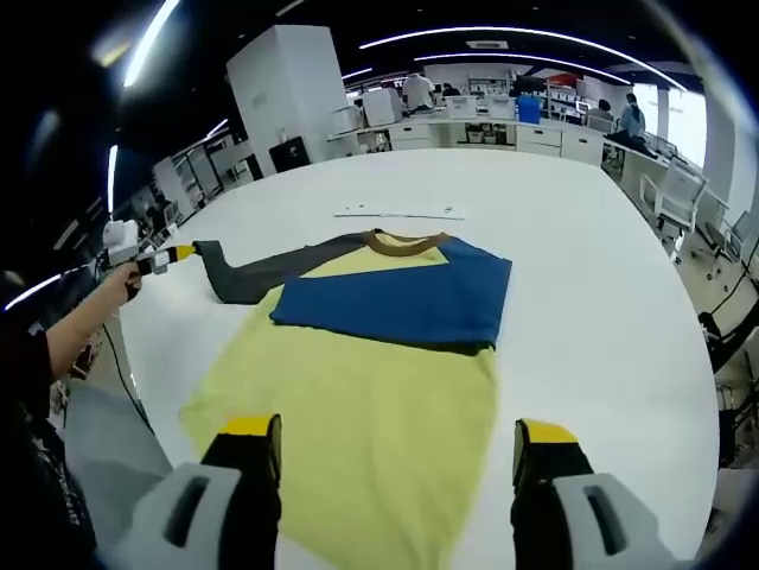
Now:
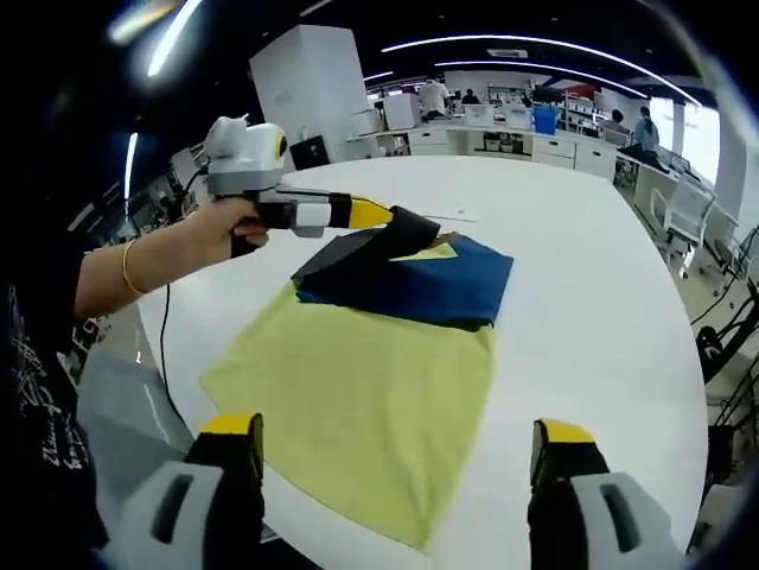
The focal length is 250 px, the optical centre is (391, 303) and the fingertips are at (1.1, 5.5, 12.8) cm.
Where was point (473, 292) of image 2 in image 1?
[469, 307]
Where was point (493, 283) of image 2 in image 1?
[491, 293]
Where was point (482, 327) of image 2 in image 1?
[481, 350]
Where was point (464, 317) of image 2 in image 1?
[461, 339]
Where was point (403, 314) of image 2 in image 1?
[393, 336]
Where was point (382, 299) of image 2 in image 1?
[368, 319]
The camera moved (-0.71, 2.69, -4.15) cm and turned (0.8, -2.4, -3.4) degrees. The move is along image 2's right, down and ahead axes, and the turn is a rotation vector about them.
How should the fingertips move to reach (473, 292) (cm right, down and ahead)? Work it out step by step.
Match in image 1: (469, 307)
Lens distortion: small
Corrected for the turn = (469, 307) rotated by (-0.8, 2.4, 3.4) degrees = (480, 316)
Shift in y = 316 - 292 = 24 px
Pixels from centre = 316 - 303 = 13 px
Depth = (focal length * move down - pixels from centre * move ahead) / shift = (250 * 2.69 - 13 * (-4.15)) / 24 = (672.5 - (-53.95)) / 24 = 726.45 / 24 = 30.3 cm
Right of the camera ~ 10.3 cm
Down from the camera ~ -1.3 cm
From the fingertips = (right, down, depth) - fingertips = (10.3, -1.3, 30.3) - (1.1, 5.5, 12.8) = (9.2, -6.8, 17.5) cm
Between the fingers? no
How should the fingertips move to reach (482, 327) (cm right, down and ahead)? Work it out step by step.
Match in image 1: (481, 350)
Lens distortion: small
Corrected for the turn = (481, 350) rotated by (-0.8, 2.4, 3.4) degrees = (490, 360)
Shift in y = 360 - 327 = 33 px
Pixels from centre = 360 - 303 = 57 px
Depth = (focal length * move down - pixels from centre * move ahead) / shift = (250 * 2.69 - 57 * (-4.15)) / 33 = (672.5 - (-236.55)) / 33 = 909.05 / 33 = 27.5 cm
Right of the camera ~ 10.4 cm
Down from the camera ~ 2.7 cm
From the fingertips = (right, down, depth) - fingertips = (10.4, 2.7, 27.5) - (1.1, 5.5, 12.8) = (9.3, -2.8, 14.7) cm
Between the fingers? no
